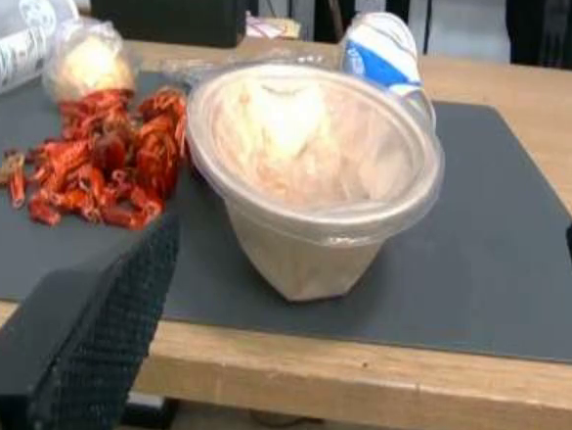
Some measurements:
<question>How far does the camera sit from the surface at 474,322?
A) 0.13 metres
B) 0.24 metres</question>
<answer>B</answer>
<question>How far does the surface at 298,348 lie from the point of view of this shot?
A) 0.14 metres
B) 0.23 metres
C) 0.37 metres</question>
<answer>B</answer>
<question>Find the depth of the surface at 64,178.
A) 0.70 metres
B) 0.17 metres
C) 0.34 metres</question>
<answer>C</answer>
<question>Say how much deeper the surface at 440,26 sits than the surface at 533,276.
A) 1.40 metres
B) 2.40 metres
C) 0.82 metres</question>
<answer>B</answer>
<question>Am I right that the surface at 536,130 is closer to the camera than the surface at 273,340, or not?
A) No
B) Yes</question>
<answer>A</answer>
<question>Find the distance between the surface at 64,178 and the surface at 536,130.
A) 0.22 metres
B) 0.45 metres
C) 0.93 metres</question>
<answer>B</answer>
